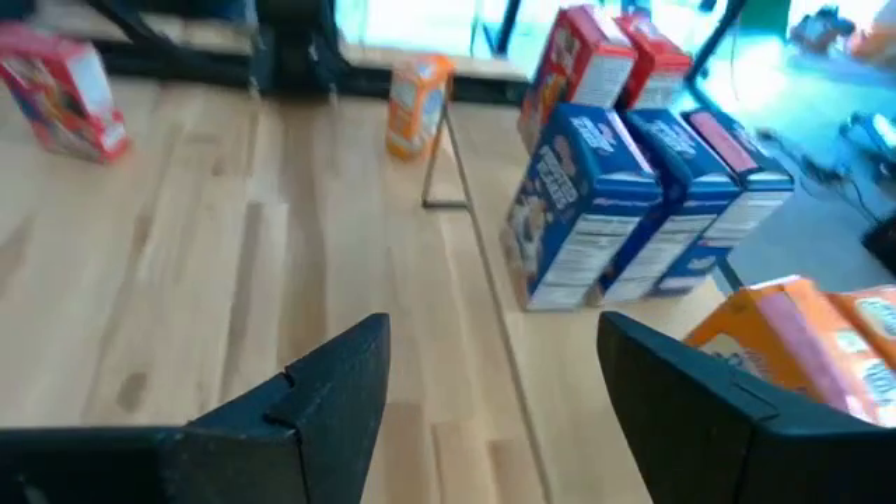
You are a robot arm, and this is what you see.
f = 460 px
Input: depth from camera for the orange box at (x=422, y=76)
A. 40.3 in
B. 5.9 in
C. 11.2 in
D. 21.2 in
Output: D.
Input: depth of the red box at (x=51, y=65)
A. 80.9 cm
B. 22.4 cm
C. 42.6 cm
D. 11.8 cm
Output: C.
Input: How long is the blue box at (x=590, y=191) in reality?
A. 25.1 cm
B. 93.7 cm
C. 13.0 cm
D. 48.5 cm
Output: C.
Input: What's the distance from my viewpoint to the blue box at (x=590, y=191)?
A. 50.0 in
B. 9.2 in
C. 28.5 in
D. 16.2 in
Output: B.
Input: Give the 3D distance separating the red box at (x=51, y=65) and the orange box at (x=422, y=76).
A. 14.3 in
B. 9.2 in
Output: A.
